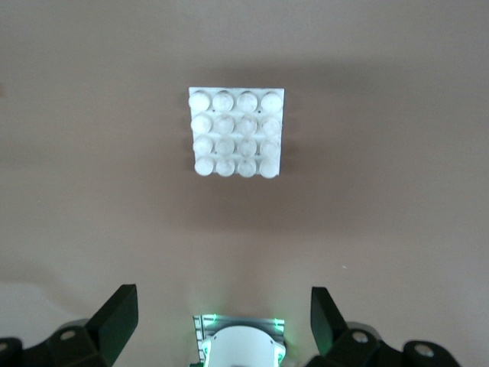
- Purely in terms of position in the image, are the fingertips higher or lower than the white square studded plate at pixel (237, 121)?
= Lower
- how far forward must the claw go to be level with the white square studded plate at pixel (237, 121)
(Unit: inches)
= 10.0
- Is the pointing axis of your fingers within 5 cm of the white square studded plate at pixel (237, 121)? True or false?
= False
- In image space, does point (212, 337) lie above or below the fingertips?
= Below
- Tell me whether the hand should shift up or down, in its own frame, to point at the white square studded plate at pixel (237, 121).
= up
